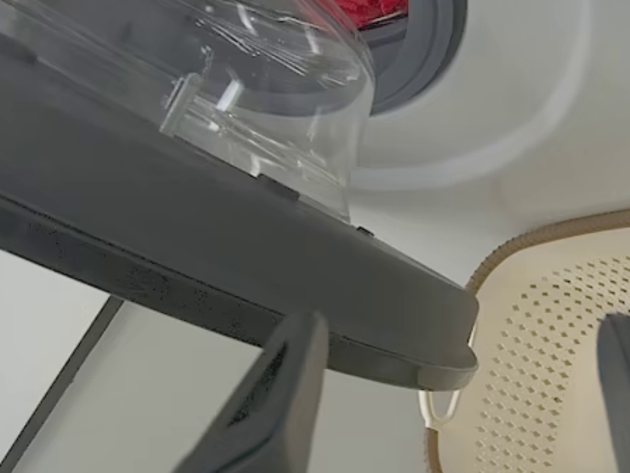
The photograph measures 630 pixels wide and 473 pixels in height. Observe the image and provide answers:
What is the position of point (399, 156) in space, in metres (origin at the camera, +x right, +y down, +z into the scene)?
(0.064, -0.061, 0.532)

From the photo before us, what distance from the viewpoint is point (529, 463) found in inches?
21.78

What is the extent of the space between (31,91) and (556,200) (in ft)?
1.273

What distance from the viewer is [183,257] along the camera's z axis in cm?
18.1

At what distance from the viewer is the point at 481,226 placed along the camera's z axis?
575 mm

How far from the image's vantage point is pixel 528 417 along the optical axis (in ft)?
1.850

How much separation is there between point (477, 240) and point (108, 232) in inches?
18.75

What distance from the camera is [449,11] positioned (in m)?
0.354

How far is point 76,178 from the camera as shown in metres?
0.173

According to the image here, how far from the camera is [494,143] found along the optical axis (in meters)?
0.454

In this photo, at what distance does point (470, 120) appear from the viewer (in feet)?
1.467

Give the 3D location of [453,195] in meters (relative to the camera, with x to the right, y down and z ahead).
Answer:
(0.108, -0.031, 0.535)

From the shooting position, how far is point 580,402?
571mm

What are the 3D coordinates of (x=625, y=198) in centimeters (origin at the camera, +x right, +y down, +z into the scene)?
(20.8, -2.5, 44.2)
